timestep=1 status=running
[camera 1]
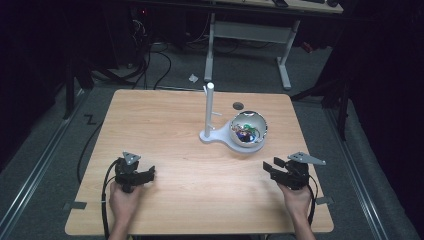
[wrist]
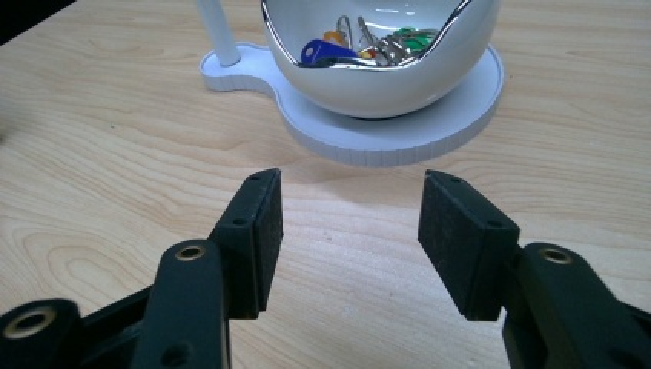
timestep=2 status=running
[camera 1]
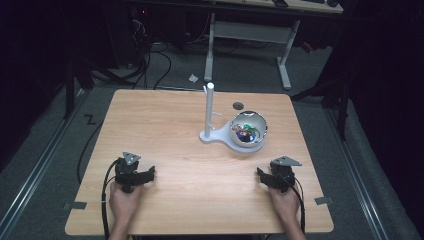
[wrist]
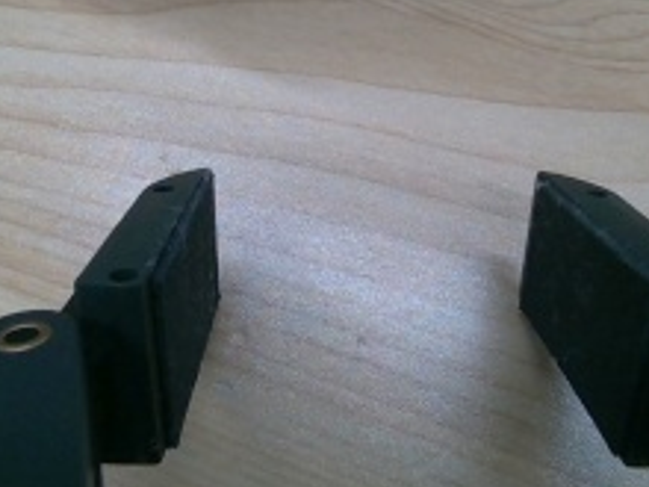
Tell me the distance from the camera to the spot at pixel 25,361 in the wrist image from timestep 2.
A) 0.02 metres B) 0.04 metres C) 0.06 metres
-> C
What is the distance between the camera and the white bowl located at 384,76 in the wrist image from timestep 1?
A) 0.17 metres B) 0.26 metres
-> A
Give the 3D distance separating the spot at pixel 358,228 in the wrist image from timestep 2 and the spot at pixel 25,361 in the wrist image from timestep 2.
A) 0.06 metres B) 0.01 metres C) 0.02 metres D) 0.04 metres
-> A
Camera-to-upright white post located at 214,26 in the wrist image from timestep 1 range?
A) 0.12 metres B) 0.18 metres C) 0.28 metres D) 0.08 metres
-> C
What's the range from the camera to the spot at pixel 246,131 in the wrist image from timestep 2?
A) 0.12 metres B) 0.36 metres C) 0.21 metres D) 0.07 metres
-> A
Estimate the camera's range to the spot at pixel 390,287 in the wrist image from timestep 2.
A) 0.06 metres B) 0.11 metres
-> B
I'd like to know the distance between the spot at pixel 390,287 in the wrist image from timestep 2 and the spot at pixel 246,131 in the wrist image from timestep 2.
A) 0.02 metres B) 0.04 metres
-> B
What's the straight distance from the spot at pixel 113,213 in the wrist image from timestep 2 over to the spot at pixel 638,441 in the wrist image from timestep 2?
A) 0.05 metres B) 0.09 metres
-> B
